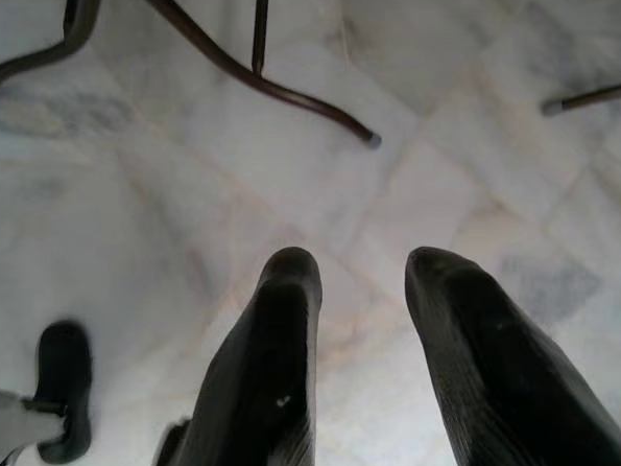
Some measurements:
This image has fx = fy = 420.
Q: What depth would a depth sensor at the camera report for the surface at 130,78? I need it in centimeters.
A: 72.6 centimeters
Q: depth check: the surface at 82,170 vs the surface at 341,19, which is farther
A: the surface at 341,19
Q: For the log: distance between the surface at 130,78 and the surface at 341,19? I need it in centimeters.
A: 41.3 centimeters
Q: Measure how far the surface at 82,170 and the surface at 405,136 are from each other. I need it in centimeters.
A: 55.3 centimeters
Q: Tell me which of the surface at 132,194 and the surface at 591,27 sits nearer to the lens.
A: the surface at 132,194
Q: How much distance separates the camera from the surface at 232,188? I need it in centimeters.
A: 70.4 centimeters
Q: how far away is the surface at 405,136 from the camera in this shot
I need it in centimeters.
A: 76.2 centimeters
